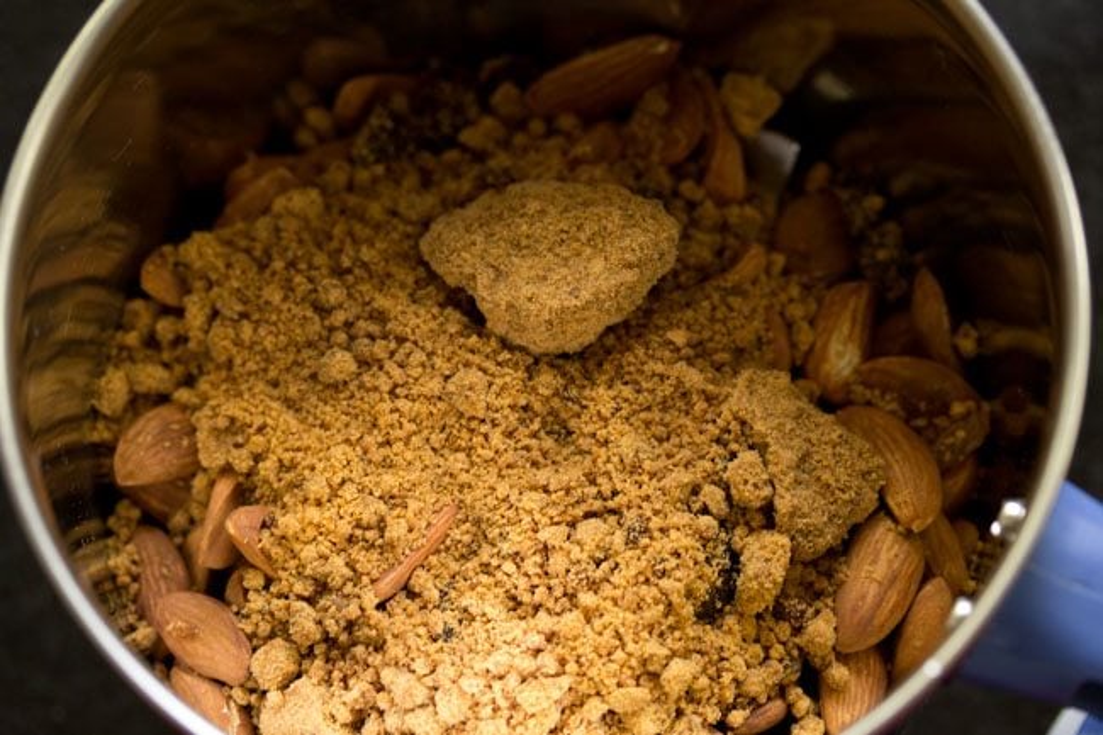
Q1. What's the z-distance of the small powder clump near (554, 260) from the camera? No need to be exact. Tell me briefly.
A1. Maybe 28 cm.

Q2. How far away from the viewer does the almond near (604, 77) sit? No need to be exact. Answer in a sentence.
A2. It's 30 cm away.

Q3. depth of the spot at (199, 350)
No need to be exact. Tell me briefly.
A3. Approximately 29 cm.

